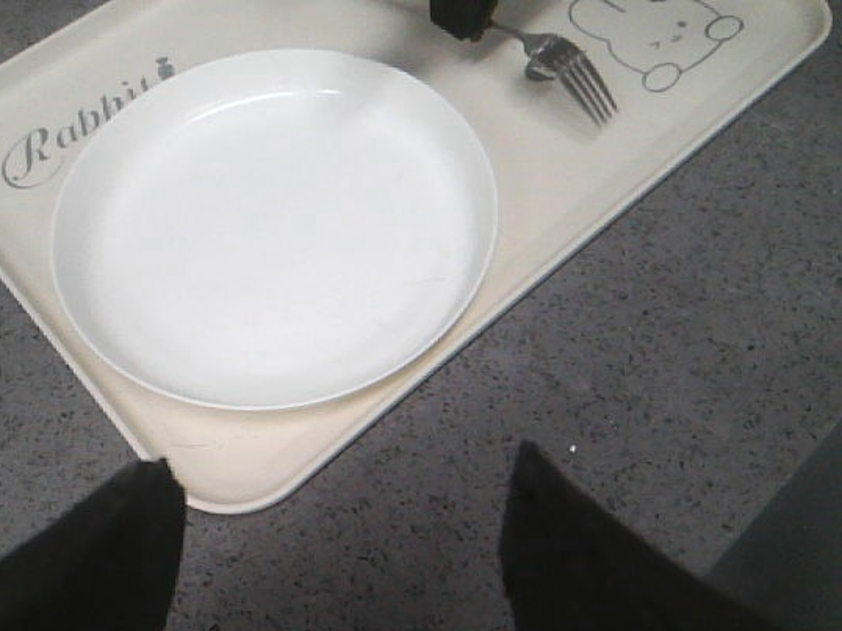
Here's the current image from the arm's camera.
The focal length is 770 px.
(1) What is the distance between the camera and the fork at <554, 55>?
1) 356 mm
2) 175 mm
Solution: 1
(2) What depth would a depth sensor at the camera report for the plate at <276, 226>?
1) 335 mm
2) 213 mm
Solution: 1
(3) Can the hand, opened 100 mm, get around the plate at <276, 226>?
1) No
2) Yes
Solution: 1
